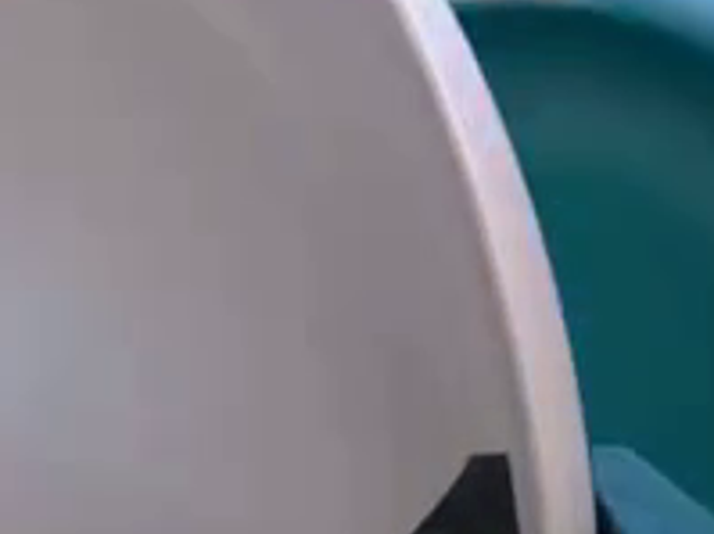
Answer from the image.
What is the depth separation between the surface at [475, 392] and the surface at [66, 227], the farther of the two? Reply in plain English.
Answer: About 52mm further away.
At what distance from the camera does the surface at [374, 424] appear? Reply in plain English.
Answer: Close to 128mm.
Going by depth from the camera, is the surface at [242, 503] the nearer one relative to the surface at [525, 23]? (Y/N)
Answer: Y
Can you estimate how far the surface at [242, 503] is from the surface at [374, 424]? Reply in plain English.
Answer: I get 28mm.
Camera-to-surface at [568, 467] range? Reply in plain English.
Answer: The surface at [568, 467] sits about 83mm away.
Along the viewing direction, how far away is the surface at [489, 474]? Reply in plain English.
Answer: Depth: 97mm.
